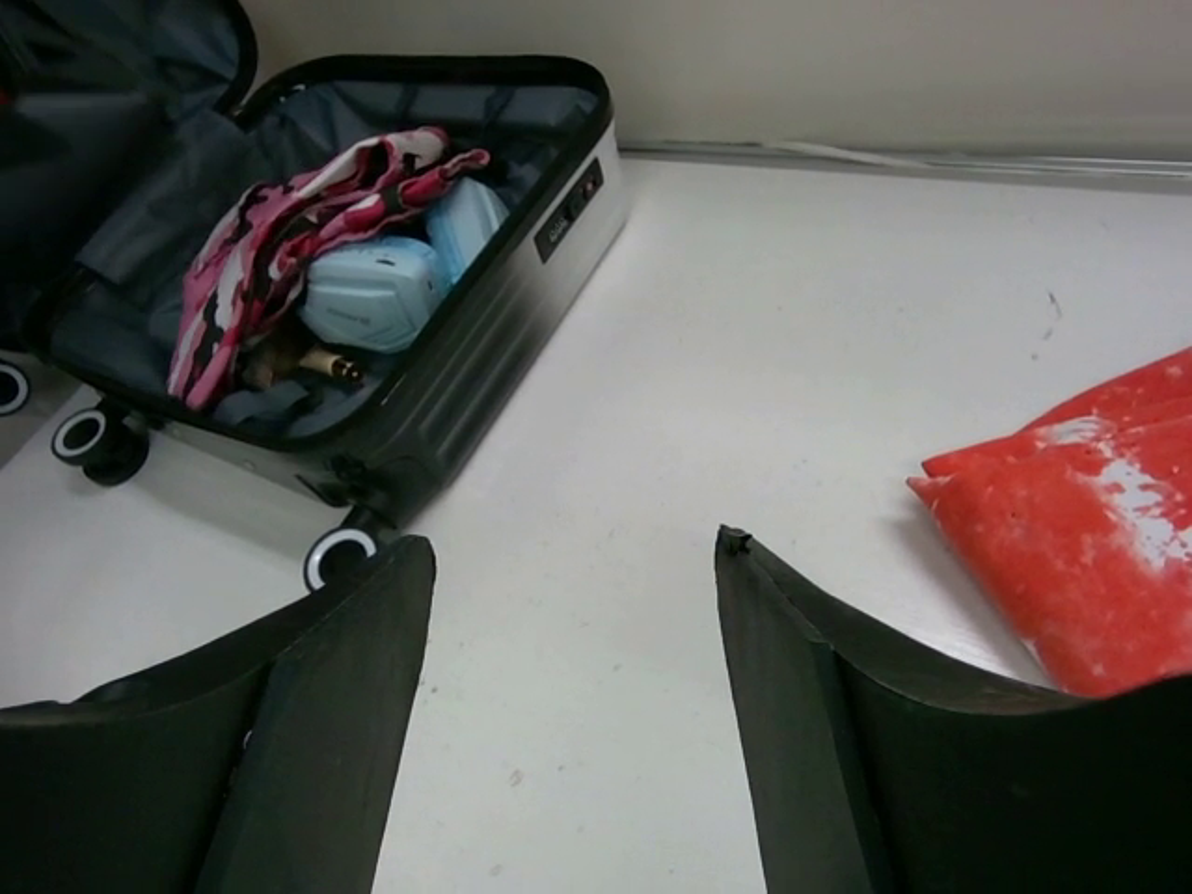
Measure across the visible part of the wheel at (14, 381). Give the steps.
True span ≈ 4.4 cm
Endpoints: (14, 365), (14, 412)
Apparent span = 412 - 365 = 47 px
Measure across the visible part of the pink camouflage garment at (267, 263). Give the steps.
True span ≈ 26.7 cm
Endpoints: (177, 343), (423, 126)
Apparent span = √((423 - 177)² + (343 - 126)²) = 328 px
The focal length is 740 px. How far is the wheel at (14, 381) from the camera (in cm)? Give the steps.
Depth = focal length × true span / apparent span = 740 × 4.4 / 47 = 69.3 cm
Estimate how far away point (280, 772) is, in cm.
7.9
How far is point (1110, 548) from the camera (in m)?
0.352
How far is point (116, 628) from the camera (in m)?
0.551
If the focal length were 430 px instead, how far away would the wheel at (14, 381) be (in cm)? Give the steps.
Depth = focal length × true span / apparent span = 430 × 4.4 / 47 = 40.3 cm
